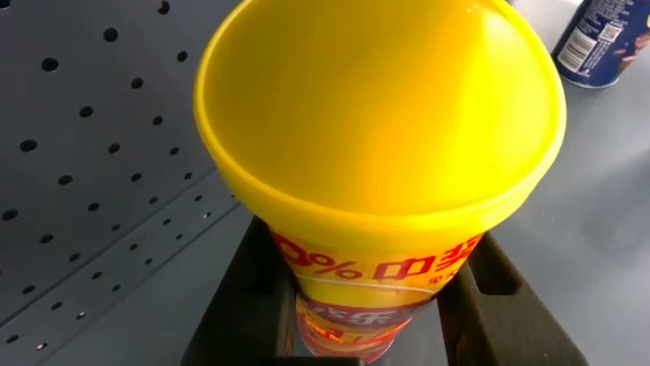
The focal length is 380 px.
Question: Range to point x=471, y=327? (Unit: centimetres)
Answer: Maybe 7.6 centimetres.

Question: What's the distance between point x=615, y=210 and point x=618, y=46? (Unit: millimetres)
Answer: Just about 143 millimetres.

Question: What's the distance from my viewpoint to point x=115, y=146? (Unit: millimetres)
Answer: The depth is 196 millimetres.

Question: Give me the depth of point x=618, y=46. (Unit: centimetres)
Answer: That's 32.0 centimetres.

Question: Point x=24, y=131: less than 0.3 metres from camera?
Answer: yes

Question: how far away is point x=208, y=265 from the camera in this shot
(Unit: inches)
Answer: Depth: 11.3 inches.

